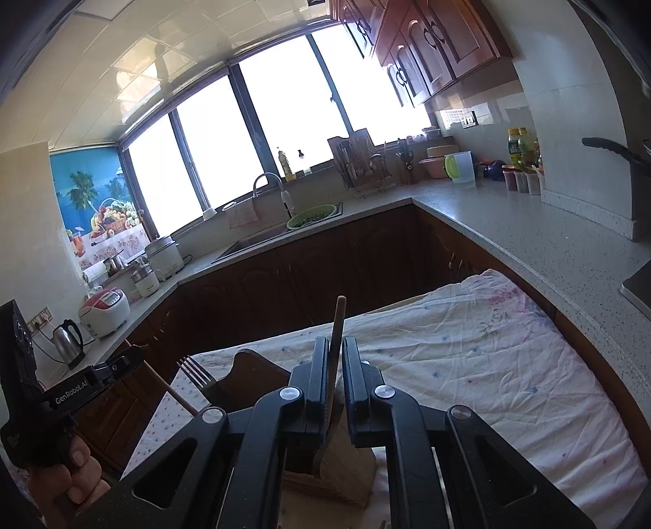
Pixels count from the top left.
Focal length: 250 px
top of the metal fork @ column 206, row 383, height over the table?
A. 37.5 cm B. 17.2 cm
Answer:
B.
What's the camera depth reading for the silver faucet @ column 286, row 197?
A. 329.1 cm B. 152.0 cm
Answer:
B.
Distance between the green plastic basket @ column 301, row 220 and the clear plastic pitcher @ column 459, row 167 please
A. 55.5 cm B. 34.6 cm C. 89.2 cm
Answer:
C.
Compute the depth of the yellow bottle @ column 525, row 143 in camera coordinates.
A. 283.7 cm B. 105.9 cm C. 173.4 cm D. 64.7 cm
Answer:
D.
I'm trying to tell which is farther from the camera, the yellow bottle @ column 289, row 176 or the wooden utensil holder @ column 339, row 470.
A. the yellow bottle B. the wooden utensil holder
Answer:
A.
